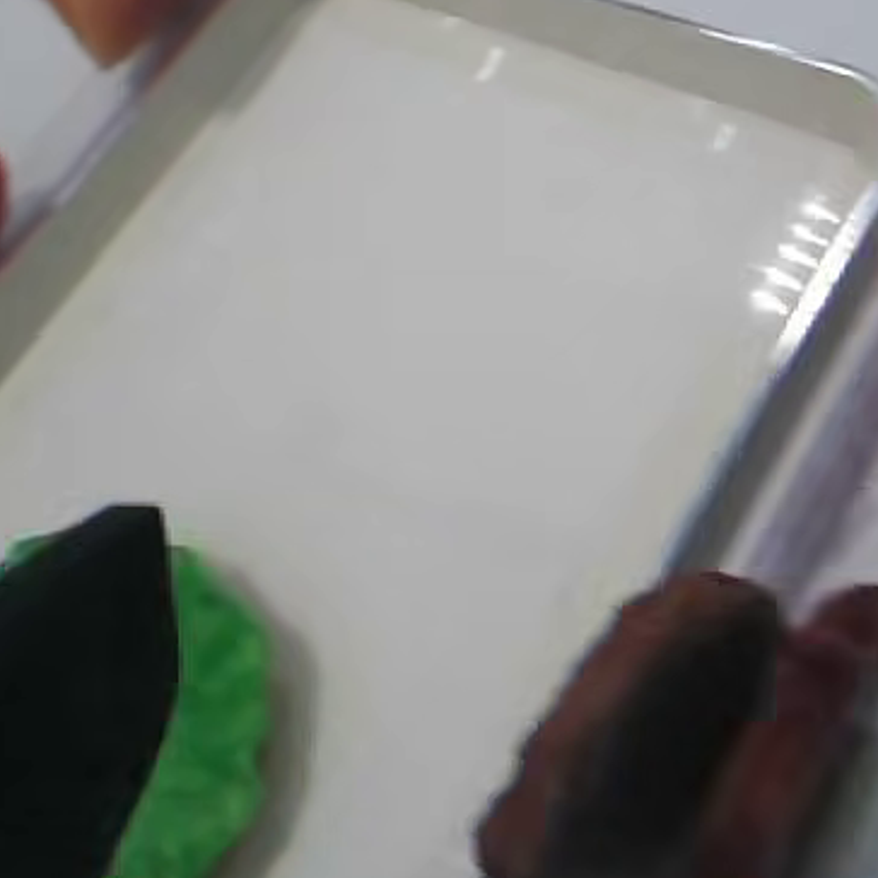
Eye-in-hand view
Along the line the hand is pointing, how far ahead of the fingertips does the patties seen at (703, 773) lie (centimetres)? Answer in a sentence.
Along the tool axis, the patties seen at (703, 773) sits beyond the tool tip by 7.1 centimetres.
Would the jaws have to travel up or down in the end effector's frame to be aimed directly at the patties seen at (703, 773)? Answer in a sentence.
In the gripper's frame, the vertical direction toward the patties seen at (703, 773) is down.
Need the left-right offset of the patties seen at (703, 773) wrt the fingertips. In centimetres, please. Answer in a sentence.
The sideways correction needed to align the end effector with the patties seen at (703, 773) is 2.9 centimetres right.
